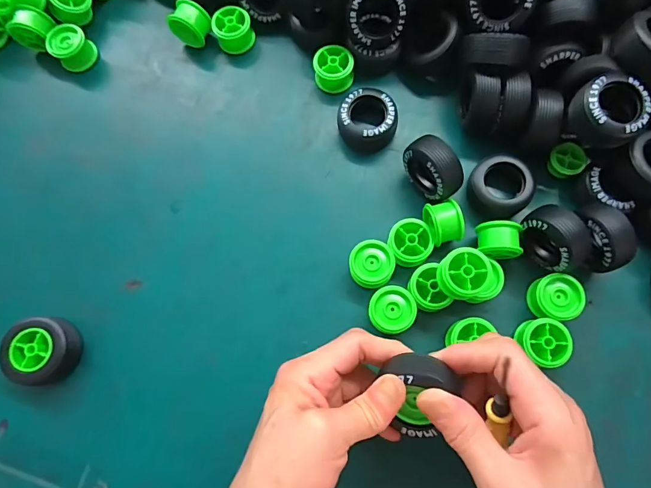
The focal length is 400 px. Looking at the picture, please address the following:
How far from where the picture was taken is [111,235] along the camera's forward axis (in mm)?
338

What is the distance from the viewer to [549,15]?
29.7 cm

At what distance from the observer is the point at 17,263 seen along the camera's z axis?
0.34 m

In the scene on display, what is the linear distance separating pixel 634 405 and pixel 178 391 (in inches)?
13.39

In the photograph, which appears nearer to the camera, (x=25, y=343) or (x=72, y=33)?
(x=25, y=343)

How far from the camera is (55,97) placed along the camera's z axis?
0.38 meters

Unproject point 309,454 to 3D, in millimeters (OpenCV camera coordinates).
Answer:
(-7, 101, 188)

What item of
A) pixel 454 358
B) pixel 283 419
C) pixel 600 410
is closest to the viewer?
pixel 283 419

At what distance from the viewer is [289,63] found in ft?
1.23

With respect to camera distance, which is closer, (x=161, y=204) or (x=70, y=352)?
(x=70, y=352)

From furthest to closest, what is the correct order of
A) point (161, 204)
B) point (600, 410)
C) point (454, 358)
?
point (161, 204), point (600, 410), point (454, 358)

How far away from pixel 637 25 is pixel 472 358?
10.18 inches

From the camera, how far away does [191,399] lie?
303 millimetres

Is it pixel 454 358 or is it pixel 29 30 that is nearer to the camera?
pixel 454 358

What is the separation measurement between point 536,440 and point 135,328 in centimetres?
28.6

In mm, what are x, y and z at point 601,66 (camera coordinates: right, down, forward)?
(204, -131, 290)

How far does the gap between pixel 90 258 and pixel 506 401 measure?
1.068 ft

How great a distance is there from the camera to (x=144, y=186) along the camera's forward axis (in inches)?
13.58

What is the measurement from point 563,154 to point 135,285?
36.5 cm

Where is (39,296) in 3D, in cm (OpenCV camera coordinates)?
(-23.2, 4.3, 33.4)

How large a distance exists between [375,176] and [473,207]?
0.09 meters

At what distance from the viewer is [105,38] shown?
1.304 ft

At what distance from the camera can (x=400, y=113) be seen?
1.147ft
